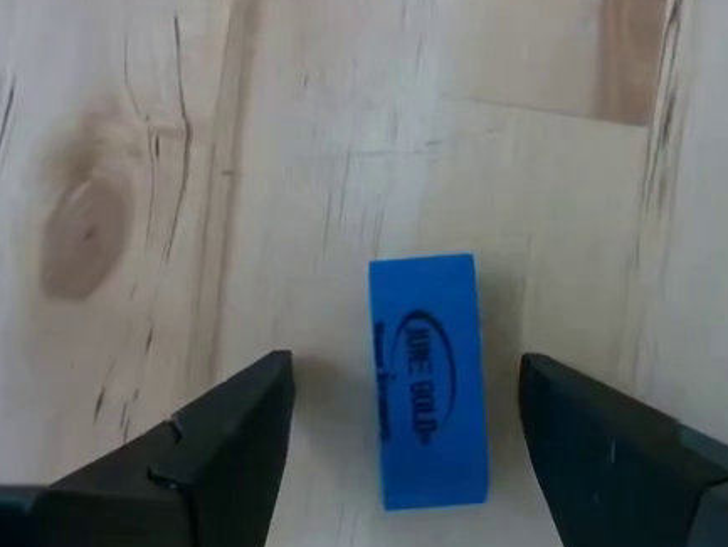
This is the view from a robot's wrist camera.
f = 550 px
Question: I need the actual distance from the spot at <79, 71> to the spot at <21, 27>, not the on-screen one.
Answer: ~1.4 cm

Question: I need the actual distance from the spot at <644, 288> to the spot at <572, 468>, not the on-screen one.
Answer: ~3.9 cm

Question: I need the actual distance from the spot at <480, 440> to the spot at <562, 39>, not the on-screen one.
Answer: ~7.5 cm

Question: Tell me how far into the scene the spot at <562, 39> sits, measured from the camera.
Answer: ~10.3 cm

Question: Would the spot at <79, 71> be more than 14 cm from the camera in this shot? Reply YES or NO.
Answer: NO

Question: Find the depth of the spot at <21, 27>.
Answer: ~10.6 cm

